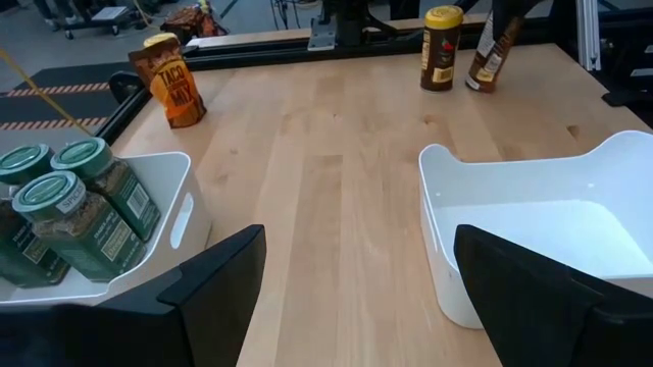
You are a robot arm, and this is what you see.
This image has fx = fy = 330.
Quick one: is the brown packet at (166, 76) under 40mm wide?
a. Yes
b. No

b

